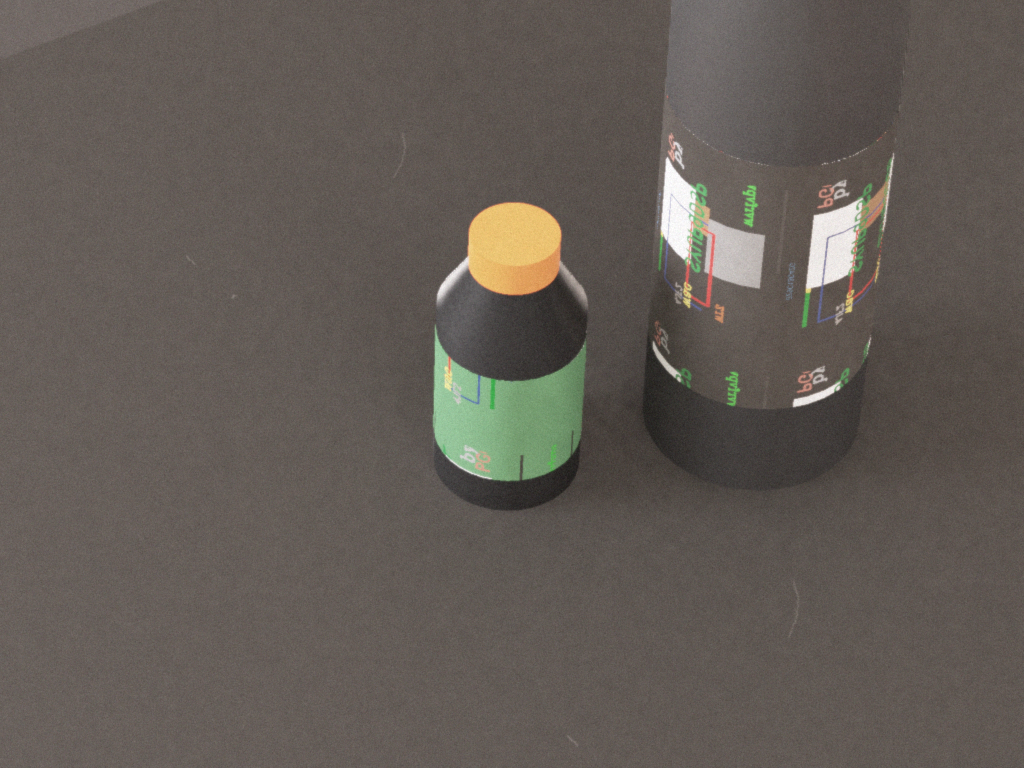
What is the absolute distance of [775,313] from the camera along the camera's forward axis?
1344 millimetres

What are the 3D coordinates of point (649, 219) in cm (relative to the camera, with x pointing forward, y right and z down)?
(149.8, 5.0, -6.0)

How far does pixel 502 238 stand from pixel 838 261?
110 mm

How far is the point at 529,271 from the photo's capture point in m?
1.329

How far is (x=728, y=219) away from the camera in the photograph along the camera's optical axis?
1.319 meters

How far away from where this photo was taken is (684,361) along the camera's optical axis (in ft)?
4.513

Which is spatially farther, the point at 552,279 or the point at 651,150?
the point at 651,150

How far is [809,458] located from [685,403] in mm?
48

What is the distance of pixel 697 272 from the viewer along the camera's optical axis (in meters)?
1.344

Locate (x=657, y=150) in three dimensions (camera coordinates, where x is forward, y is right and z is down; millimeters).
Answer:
(1525, 54, -87)

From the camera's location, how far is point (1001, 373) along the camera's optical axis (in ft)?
4.749

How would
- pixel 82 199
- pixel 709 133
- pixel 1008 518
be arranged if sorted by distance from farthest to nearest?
1. pixel 82 199
2. pixel 1008 518
3. pixel 709 133

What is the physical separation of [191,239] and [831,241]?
0.271 meters

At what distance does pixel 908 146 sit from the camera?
1530 millimetres

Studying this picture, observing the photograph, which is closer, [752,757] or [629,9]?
[752,757]

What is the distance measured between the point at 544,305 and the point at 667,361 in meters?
0.063

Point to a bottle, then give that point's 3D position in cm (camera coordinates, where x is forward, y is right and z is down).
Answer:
(509, 364), at (134.4, -0.1, -0.6)

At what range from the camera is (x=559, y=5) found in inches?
62.27
